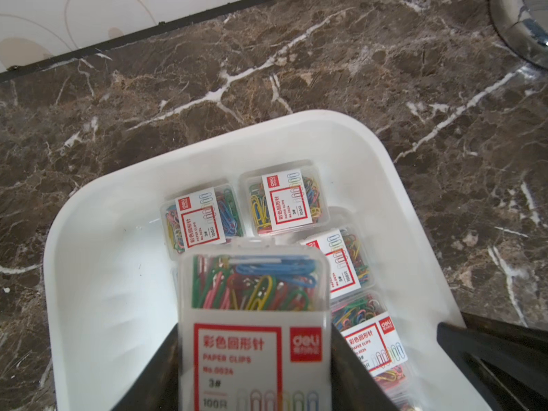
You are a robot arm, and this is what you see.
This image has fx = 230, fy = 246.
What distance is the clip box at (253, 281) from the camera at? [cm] 7.4 centimetres
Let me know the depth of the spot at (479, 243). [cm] 23.9 centimetres
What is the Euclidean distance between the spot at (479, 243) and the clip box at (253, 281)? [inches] 10.3 inches
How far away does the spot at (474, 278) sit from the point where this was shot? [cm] 23.3 centimetres
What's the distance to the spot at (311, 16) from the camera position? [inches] 10.8 inches
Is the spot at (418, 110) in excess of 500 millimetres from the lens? no
